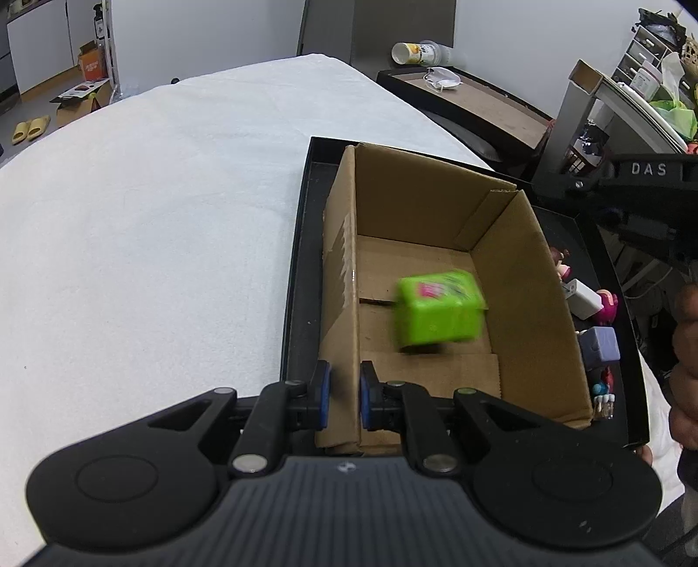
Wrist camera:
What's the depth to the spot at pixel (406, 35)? Close to 0.654 meters.
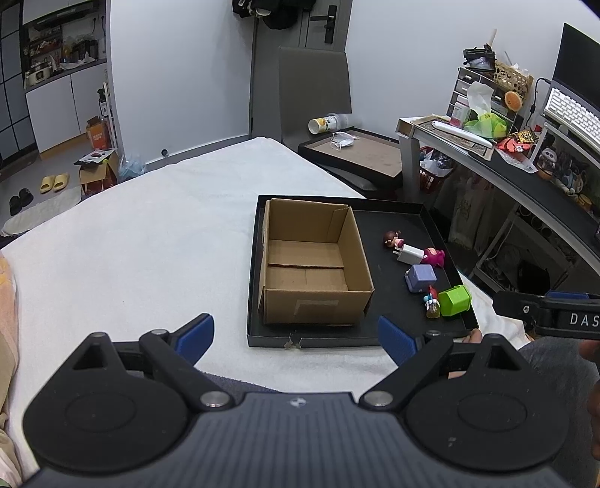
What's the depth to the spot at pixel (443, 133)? Close to 0.547 meters.
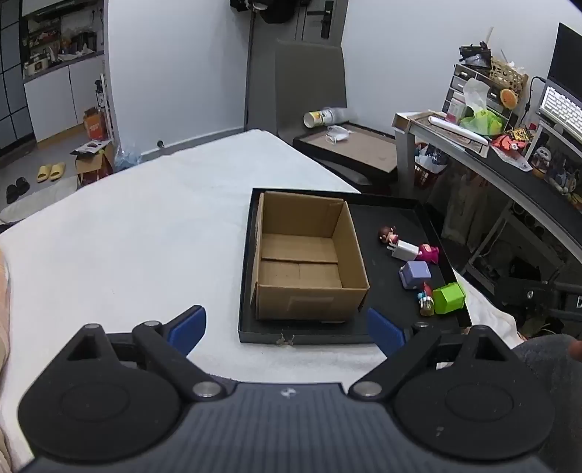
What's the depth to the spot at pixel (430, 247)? Close to 0.529 meters.
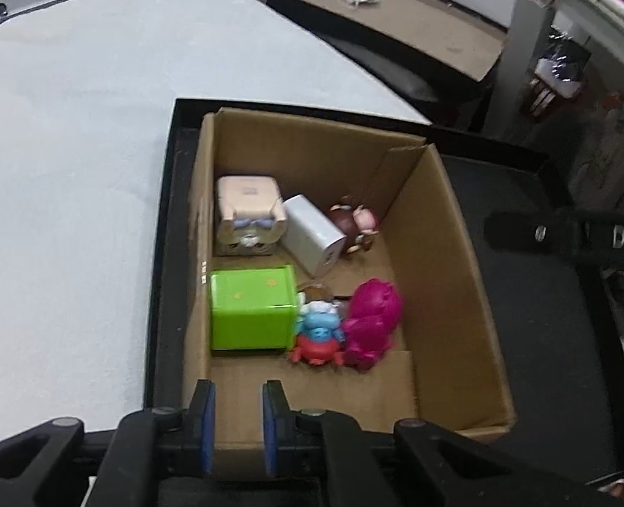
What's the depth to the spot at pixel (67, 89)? Close to 0.399 meters.
